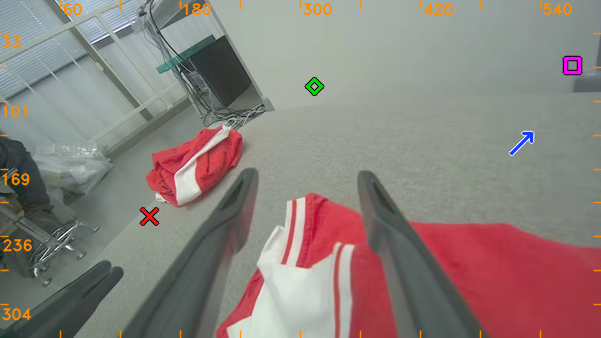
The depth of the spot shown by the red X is 410 mm.
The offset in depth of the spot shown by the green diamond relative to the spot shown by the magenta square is 446 mm.
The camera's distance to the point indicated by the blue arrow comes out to 206 mm.
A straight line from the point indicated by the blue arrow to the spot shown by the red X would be 495 mm long.
